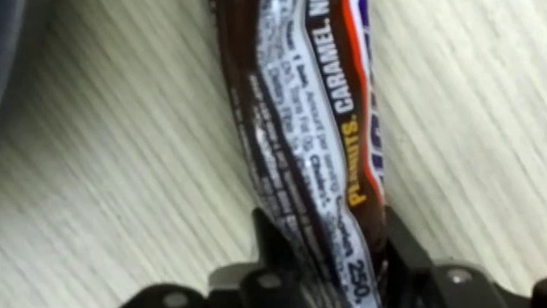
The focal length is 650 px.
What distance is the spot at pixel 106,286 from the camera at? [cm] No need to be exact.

It's 18 cm away.

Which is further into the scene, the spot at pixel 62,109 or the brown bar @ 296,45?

The spot at pixel 62,109, I'd say.

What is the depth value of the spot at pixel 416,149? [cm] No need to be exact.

17 cm from the camera.

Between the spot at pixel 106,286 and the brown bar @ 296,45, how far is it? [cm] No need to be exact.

Close to 9 cm.

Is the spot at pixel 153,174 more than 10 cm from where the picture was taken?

yes

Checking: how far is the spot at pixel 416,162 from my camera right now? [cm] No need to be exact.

It's roughly 17 cm from the lens.

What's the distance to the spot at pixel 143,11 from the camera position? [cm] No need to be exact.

The camera is 16 cm from the spot at pixel 143,11.

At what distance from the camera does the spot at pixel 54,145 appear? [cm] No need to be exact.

The camera is 17 cm from the spot at pixel 54,145.

